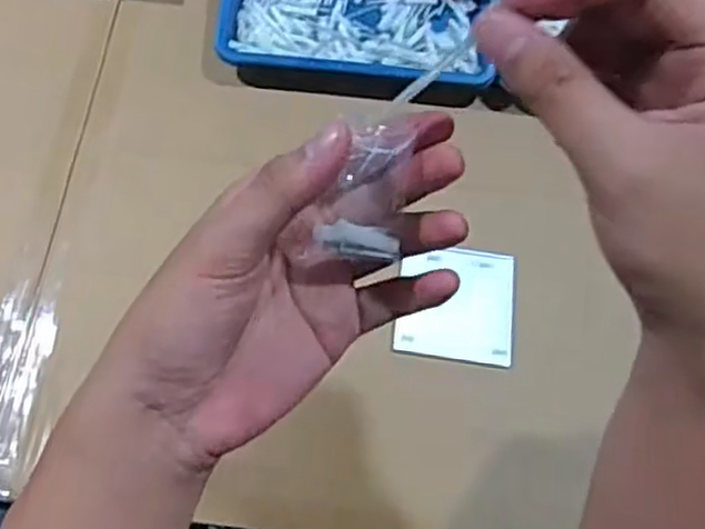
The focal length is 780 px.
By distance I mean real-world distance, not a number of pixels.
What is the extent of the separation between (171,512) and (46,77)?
18.12 inches

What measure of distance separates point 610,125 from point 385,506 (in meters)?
0.385

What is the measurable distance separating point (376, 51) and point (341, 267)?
368 mm

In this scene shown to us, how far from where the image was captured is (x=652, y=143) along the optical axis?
0.771 ft

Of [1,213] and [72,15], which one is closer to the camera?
[1,213]

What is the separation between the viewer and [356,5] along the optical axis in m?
0.663

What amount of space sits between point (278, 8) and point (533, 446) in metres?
0.405

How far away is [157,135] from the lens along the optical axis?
0.643m

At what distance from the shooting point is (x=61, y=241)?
608mm

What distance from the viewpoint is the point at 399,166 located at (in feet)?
1.017

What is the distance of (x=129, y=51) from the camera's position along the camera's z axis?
66.2 centimetres

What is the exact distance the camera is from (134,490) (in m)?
0.311

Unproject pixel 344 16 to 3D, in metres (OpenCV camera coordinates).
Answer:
(-0.007, -0.218, 0.659)

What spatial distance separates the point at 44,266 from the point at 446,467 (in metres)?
0.335

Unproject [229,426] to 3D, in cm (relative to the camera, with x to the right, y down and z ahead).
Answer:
(-4.8, 6.0, 30.7)

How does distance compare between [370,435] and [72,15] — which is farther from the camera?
[72,15]

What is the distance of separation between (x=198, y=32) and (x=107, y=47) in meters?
0.081

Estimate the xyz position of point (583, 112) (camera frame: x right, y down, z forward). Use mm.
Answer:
(71, -47, 238)

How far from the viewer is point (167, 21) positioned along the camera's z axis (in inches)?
26.57

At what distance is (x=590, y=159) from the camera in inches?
9.43
